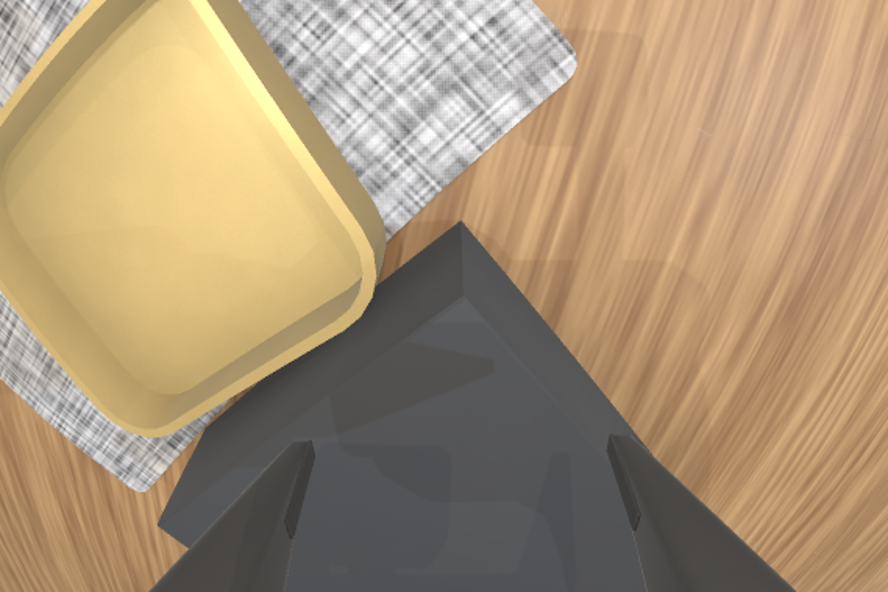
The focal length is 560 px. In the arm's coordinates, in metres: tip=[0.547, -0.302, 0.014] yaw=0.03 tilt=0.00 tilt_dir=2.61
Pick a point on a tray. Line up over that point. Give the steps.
Tray: at (169, 205)
Going straight down, the gripper lands at: (459, 361)
Offset right in the image ≈ -0.099 m
Offset up in the image ≈ 0.029 m
Image right, in the arm's axes = (cos(yaw), sin(yaw)) = (cos(0.03), sin(0.03)) = (1.000, 0.030)
Image up, in the arm's axes = (-sin(yaw), cos(yaw)) = (-0.030, 1.000)
Move = offset right × image right + offset up × image up = -0.099 × (1.000, 0.030) + 0.029 × (-0.030, 1.000) = (-0.100, 0.026) m
New position = tip + move = (0.547, -0.302) + (-0.100, 0.026) = (0.447, -0.276) m
Distance to move = √((-0.100)² + 0.026²) = 0.103 m
Lined up to begin with (within 0.02 m)? 0.103 ≥ 0.02, so no
